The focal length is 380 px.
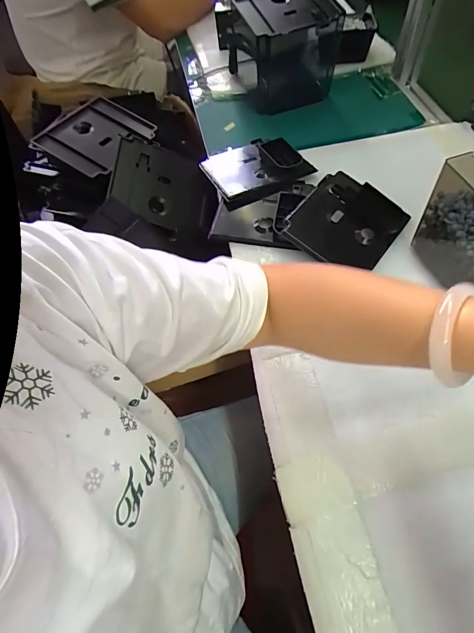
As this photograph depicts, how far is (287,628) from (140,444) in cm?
69.2

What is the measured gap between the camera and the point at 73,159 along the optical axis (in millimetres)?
593

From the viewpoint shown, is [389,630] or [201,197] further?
[201,197]

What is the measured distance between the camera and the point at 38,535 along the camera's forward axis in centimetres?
19.4

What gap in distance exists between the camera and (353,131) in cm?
74.3

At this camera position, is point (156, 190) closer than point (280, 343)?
No

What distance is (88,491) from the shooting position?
211 millimetres

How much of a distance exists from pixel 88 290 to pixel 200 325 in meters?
0.082

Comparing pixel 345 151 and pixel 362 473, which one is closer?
pixel 362 473

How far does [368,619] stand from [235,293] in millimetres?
298

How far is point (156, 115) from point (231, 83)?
0.580ft

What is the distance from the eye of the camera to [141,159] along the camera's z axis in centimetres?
61.8

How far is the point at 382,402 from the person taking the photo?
0.413 metres

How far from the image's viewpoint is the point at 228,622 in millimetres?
408

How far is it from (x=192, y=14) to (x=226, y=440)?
99.9 centimetres

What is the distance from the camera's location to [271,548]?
2.422 ft

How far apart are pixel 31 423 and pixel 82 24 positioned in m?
1.223

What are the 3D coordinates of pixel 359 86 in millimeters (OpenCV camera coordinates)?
(249, -467, 771)

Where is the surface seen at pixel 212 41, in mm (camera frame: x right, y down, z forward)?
(-57, -633, 876)

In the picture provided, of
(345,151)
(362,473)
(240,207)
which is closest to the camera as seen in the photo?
(362,473)

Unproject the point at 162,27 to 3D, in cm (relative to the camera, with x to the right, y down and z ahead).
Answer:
(-18.0, -69.8, 91.9)

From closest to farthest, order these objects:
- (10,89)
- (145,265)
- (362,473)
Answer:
(145,265) → (362,473) → (10,89)

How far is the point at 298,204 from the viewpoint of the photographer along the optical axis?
0.545 metres
